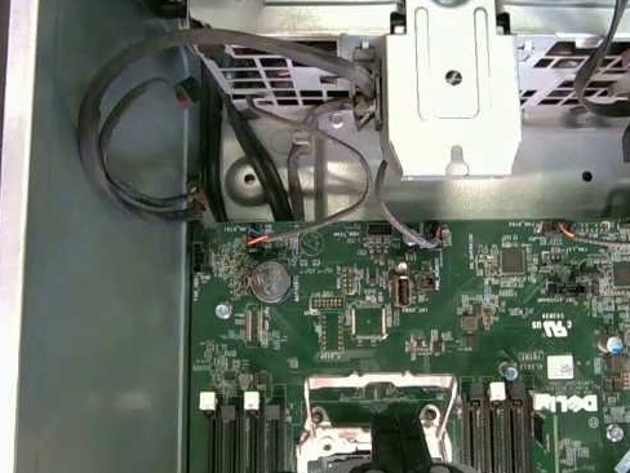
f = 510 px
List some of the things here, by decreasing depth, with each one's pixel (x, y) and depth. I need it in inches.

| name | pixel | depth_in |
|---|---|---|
| black cable | [211, 102] | 10.8 |
| black cable | [265, 169] | 10.8 |
| black cable | [172, 207] | 8.2 |
| black cable | [94, 167] | 6.2 |

